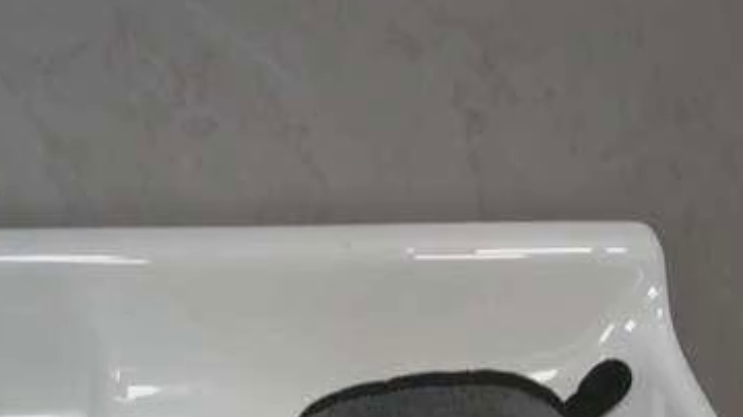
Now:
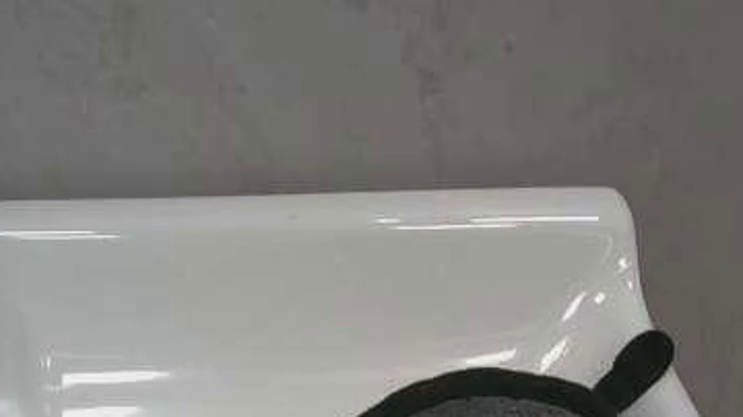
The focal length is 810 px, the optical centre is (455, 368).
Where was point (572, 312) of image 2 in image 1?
[606, 338]
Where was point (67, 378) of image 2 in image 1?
[132, 391]
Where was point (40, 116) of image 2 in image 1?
[119, 151]
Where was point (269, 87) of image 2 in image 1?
[328, 126]
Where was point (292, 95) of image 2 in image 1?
[349, 134]
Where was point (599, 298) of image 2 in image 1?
[630, 325]
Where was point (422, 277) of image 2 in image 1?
[465, 303]
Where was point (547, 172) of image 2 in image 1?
[582, 207]
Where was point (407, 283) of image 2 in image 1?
[452, 308]
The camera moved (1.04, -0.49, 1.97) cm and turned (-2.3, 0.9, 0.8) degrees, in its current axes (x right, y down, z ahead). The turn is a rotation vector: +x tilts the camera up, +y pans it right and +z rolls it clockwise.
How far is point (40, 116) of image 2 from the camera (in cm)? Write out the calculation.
Match in image 1: (119, 151)
Lens distortion: small
Without the rotation = (119, 151) rotated by (2.3, -0.9, -0.8) degrees = (97, 119)
Parallax in x = 97 - 40 = 57 px
Pixels from centre = 97 - 455 = -358 px
Depth = (focal length · move right - pixels from centre · move ahead) / parallax = (810 · 1.04 - (-358) · 1.97) / 57 = (842.4 - (-705.26)) / 57 = 1547.66 / 57 = 27.2 cm
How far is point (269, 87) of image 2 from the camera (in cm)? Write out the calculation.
Match in image 1: (328, 126)
Lens distortion: small
Without the rotation = (328, 126) rotated by (2.3, -0.9, -0.8) degrees = (310, 91)
Parallax in x = 310 - 269 = 41 px
Pixels from centre = 310 - 455 = -145 px
Depth = (focal length · move right - pixels from centre · move ahead) / parallax = (810 · 1.04 - (-145) · 1.97) / 41 = (842.4 - (-285.65)) / 41 = 1128.05 / 41 = 27.5 cm
